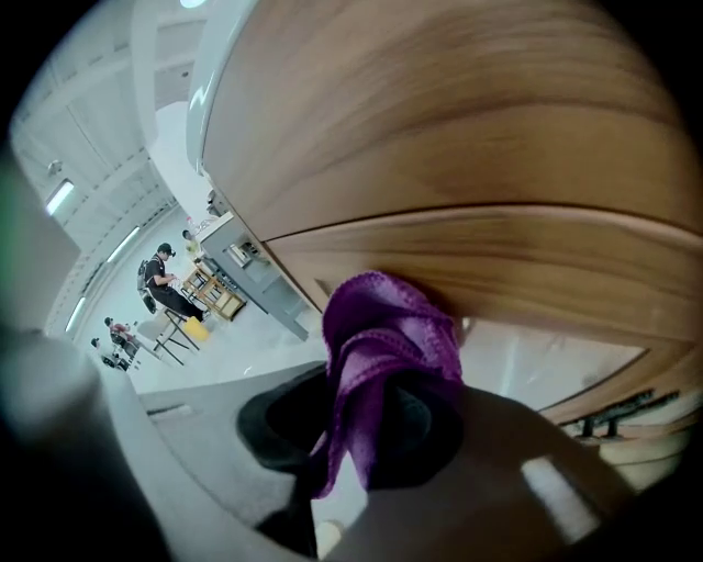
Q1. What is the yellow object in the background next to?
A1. It is next to a person in dark clothes and a cap.

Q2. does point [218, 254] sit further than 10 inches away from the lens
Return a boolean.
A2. true

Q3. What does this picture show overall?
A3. A fisheye view from a gripper holding a purple cloth near a wood-grain cabinet, with people and furniture in a large white room behind.

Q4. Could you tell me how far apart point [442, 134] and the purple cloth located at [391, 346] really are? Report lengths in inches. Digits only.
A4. 4

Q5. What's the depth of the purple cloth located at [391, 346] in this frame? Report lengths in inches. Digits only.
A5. 4

